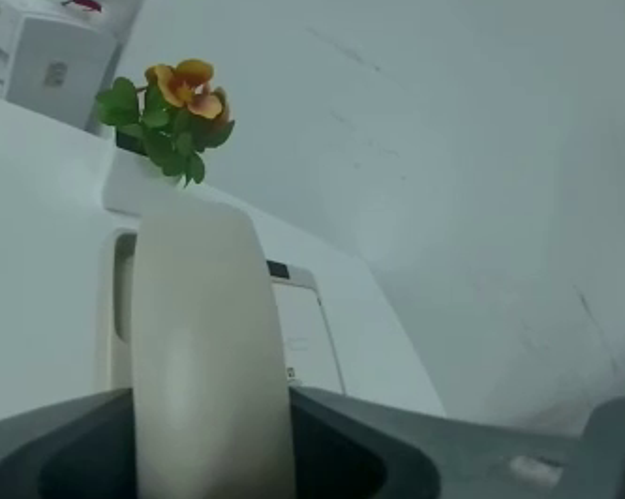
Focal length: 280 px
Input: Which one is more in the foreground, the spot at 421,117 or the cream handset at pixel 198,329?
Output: cream handset at pixel 198,329
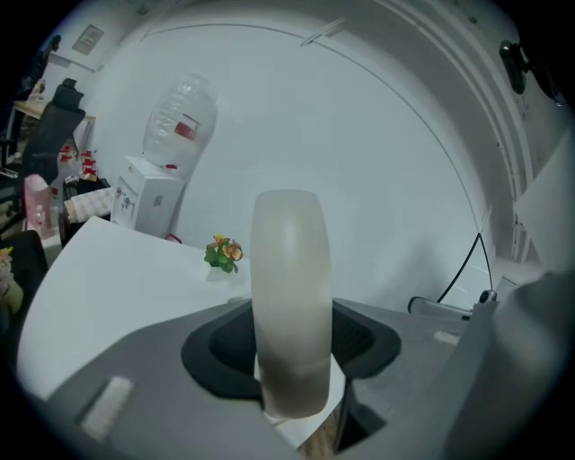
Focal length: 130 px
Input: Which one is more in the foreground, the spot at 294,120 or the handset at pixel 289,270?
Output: handset at pixel 289,270
